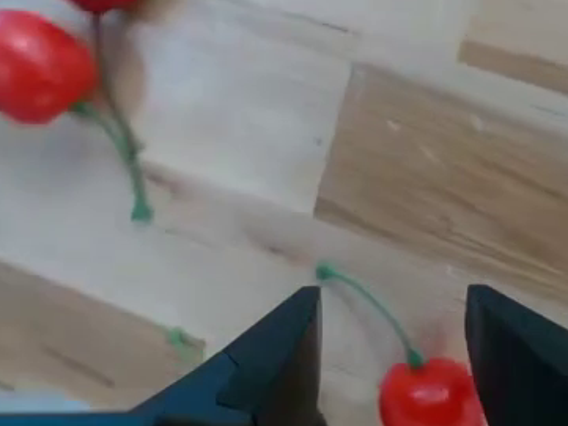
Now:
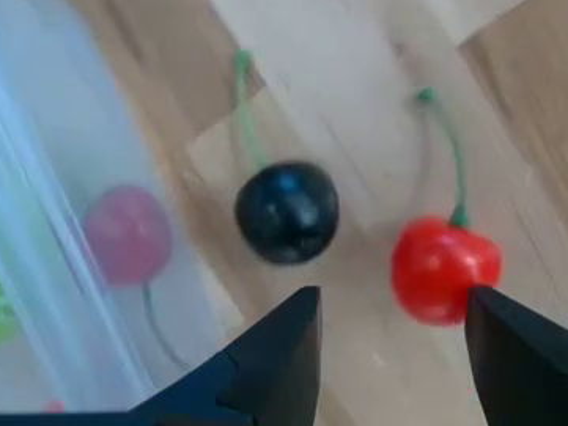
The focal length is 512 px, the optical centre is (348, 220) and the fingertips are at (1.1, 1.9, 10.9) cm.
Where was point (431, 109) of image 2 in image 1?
[336, 278]
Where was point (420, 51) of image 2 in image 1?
[290, 239]
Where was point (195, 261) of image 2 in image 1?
out of view
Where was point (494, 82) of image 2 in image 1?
[361, 221]
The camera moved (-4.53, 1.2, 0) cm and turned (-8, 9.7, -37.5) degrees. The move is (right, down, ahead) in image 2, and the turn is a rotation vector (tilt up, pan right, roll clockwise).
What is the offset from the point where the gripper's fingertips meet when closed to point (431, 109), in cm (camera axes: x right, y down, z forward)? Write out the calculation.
Same point in image 1: (336, 278)
Lens distortion: small
Without the rotation = (336, 278) rotated by (8, -9.7, 37.5) degrees = (243, 164)
Shift in x = 243 - 431 = -188 px
Pixels from centre = 243 - 348 = -105 px
Depth = (focal length * move right - pixels from centre * move ahead) / shift = (512 * (-4.53) - (-105) * 0) / (-188) = (-2319.36 - 0) / (-188) = -2319.36 / (-188) = 12.3 cm
Right of the camera = (x - centre x) * depth / focal length = (431 - 348) * 12.3 / 512 = 2.0 cm
Down from the camera = (y - centre y) * depth / focal length = (109 - 220) * 12.3 / 512 = -2.7 cm
From the fingertips = (right, down, depth) - fingertips = (2.0, -2.7, 12.3) - (1.1, 1.9, 10.9) = (0.9, -4.6, 1.4) cm
Would closing now pinch that exact spot? no
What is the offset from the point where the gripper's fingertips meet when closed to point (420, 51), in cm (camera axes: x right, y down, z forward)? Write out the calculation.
Same point in image 1: (290, 239)
Lens distortion: small
Without the rotation = (290, 239) rotated by (8, -9.7, 37.5) degrees = (228, 102)
Shift in x = 228 - 420 = -192 px
Pixels from centre = 228 - 348 = -120 px
Depth = (focal length * move right - pixels from centre * move ahead) / shift = (512 * (-4.53) - (-120) * 0) / (-192) = (-2319.36 - 0) / (-192) = -2319.36 / (-192) = 12.1 cm
Right of the camera = (x - centre x) * depth / focal length = (420 - 348) * 12.1 / 512 = 1.7 cm
Down from the camera = (y - centre y) * depth / focal length = (51 - 220) * 12.1 / 512 = -4.0 cm
From the fingertips = (right, down, depth) - fingertips = (1.7, -4.0, 12.1) - (1.1, 1.9, 10.9) = (0.6, -5.9, 1.2) cm
Would closing now pinch that exact spot? no
